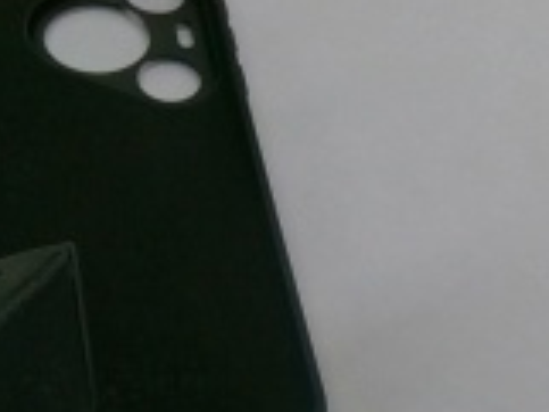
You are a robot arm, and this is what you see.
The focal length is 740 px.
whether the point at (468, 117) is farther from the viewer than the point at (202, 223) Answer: yep
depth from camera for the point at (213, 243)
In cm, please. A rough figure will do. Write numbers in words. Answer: nineteen centimetres
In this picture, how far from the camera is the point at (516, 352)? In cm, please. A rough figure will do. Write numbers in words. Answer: eighteen centimetres
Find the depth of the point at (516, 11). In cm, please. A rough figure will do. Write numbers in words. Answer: twenty-six centimetres
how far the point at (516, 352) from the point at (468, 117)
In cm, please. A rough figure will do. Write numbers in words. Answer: eight centimetres
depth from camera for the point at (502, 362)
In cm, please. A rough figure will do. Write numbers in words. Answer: eighteen centimetres
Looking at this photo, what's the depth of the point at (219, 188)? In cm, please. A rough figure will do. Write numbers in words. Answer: twenty centimetres
